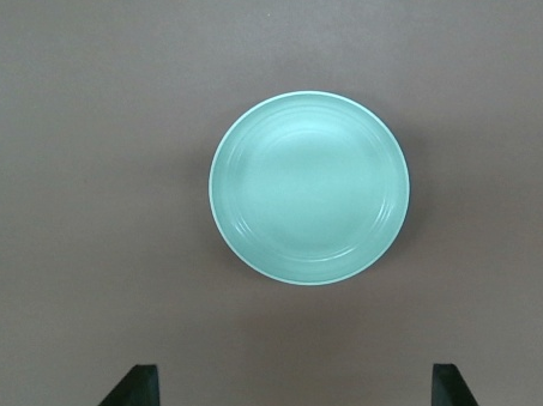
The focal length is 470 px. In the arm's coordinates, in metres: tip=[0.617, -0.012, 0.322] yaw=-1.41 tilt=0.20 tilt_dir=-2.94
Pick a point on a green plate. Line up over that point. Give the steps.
Green plate: at (311, 193)
Spot straight below the gripper: (312, 171)
Offset right in the picture ~ -0.002 m
Offset up in the picture ~ -0.023 m
Picture right, in the arm's axes = (cos(yaw), sin(yaw)) = (cos(-1.41), sin(-1.41)) = (0.160, -0.987)
Picture up, in the arm's axes = (-sin(yaw), cos(yaw)) = (0.987, 0.160)
Move = offset right * picture right + offset up * picture up = -0.002 * (0.160, -0.987) + (-0.023) * (0.987, 0.160) = (-0.023, -0.002) m
New position = tip + move = (0.617, -0.012) + (-0.023, -0.002) = (0.594, -0.014) m
Distance to move = sqrt((-0.023)**2 + (-0.002)**2) = 0.023 m
Lined up before the move (within 0.02 m)? 0.023 >= 0.02, so no
